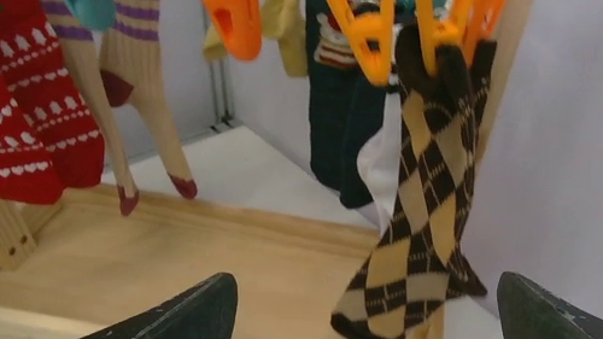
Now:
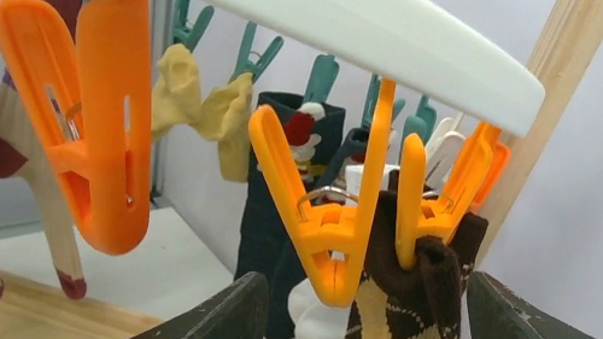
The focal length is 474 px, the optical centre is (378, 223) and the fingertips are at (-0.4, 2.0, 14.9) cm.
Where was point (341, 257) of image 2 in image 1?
[376, 47]
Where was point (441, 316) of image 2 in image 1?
[458, 96]
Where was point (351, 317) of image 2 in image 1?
[403, 135]
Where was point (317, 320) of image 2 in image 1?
[381, 169]
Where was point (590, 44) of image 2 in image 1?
out of view
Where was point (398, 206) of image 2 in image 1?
[419, 24]
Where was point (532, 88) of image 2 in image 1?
out of view
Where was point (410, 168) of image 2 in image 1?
out of view
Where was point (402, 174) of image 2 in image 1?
out of view
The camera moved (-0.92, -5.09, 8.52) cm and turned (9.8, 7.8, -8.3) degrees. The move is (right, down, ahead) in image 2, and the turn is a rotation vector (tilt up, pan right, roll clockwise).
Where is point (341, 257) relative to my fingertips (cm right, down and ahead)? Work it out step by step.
Match in image 1: (376, 47)
Lens distortion: small
Without the rotation = (376, 47) rotated by (-9.8, -7.8, 8.3) degrees = (332, 130)
Disparity in y = 130 - 257 = -127 px
Pixels from centre = 130 - 223 = -93 px
Depth = (focal length * move down - pixels from centre * move ahead) / disparity = (474 * (-5.09) - (-93) * 8.52) / (-127) = (-2412.66 - (-792.36)) / (-127) = -1620.3 / (-127) = 12.8 cm
Right of the camera = (x - centre x) * depth / focal length = (341 - 378) * 12.8 / 474 = -1.0 cm
Down from the camera = (y - centre y) * depth / focal length = (257 - 223) * 12.8 / 474 = 0.9 cm
Offset = (right, down, depth) - fingertips = (-1.0, 0.9, 12.8) - (-0.4, 2.0, 14.9) = (-0.6, -1.1, -2.1) cm
Would the fingertips close on that exact spot? no
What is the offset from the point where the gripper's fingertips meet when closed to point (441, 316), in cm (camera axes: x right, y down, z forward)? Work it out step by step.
Match in image 1: (458, 96)
Lens distortion: small
Without the rotation = (458, 96) rotated by (-9.8, -7.8, 8.3) degrees = (402, 189)
Disparity in y = 189 - 316 = -127 px
Pixels from centre = 189 - 223 = -34 px
Depth = (focal length * move down - pixels from centre * move ahead) / disparity = (474 * (-5.09) - (-34) * 8.52) / (-127) = (-2412.66 - (-289.68)) / (-127) = -2122.98 / (-127) = 16.7 cm
Right of the camera = (x - centre x) * depth / focal length = (441 - 378) * 16.7 / 474 = 2.2 cm
Down from the camera = (y - centre y) * depth / focal length = (316 - 223) * 16.7 / 474 = 3.3 cm
Offset = (right, down, depth) - fingertips = (2.2, 3.3, 16.7) - (-0.4, 2.0, 14.9) = (2.6, 1.3, 1.8) cm
Would the fingertips close on that exact spot? no
